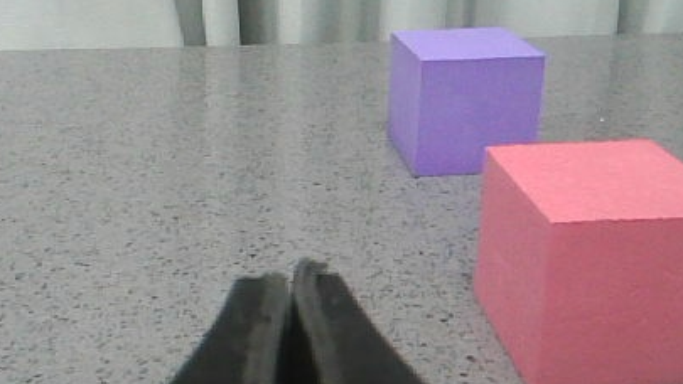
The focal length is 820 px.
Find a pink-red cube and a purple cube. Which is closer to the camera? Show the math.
Pink-red cube: at (607, 265), depth ≈ 23.8 cm
Purple cube: at (466, 95), depth ≈ 39.3 cm
Compare the depths: 23.8 < 39.3
Answer: pink-red cube
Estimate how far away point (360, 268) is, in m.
0.32
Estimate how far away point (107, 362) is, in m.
0.27
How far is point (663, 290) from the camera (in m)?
0.24
